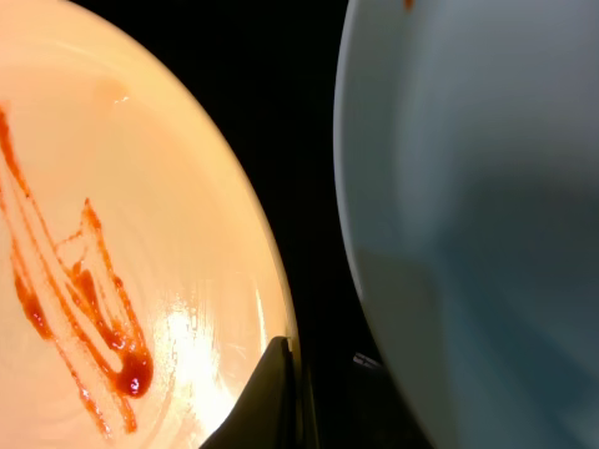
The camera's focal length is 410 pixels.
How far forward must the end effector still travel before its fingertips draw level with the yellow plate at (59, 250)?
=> Around 3.3 centimetres forward.
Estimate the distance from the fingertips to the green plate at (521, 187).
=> It's 6.3 centimetres.
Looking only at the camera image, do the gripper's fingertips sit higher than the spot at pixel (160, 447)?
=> Yes.
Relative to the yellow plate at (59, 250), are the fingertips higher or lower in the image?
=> The fingertips are lower in the image.
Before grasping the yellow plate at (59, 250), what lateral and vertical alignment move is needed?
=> Shift it 6.9 centimetres left and 1.4 centimetres up.
